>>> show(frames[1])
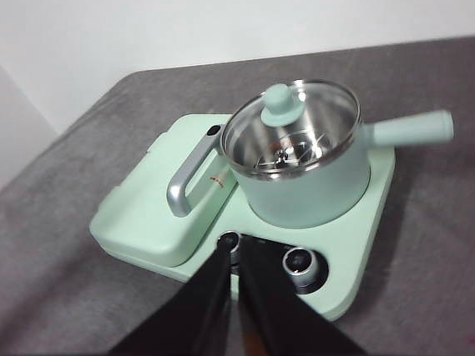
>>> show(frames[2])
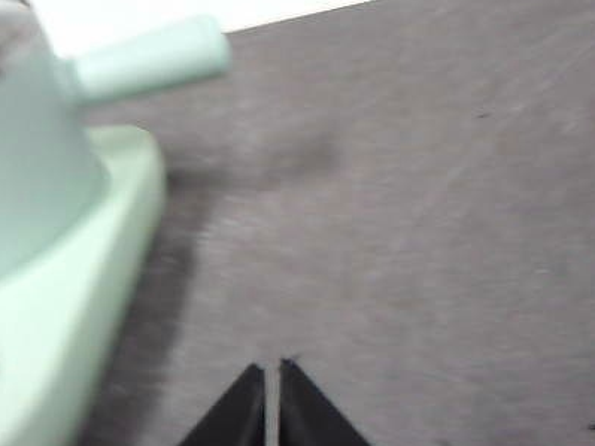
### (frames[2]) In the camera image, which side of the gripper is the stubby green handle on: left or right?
left

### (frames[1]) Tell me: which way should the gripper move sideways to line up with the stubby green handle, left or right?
right

